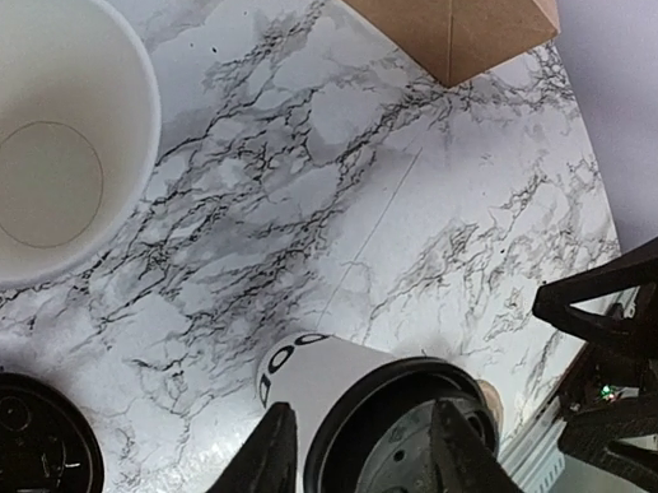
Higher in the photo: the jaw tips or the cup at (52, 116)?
The cup at (52, 116)

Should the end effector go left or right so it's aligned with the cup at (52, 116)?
Left

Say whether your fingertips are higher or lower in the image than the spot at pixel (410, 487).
Higher

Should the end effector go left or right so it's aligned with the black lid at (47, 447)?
Left

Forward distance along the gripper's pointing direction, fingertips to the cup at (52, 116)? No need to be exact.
11 cm

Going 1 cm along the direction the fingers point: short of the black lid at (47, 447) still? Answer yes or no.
Yes

